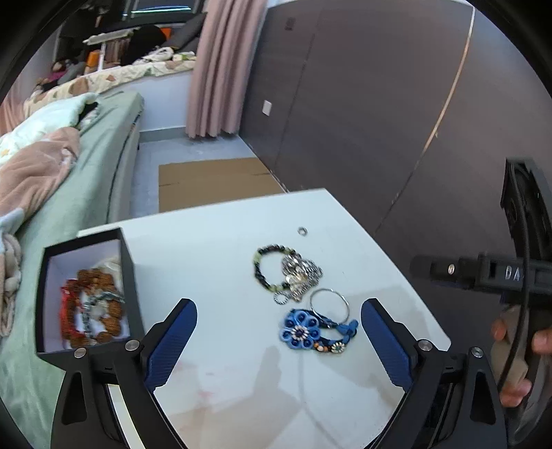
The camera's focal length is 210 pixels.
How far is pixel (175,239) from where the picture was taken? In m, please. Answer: 0.25
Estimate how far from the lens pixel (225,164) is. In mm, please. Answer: 1247
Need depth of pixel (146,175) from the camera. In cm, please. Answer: 102
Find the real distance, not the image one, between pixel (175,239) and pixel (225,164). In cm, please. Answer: 112
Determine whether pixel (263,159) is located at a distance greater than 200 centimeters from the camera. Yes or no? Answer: No.
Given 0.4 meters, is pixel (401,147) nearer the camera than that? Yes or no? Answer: No.
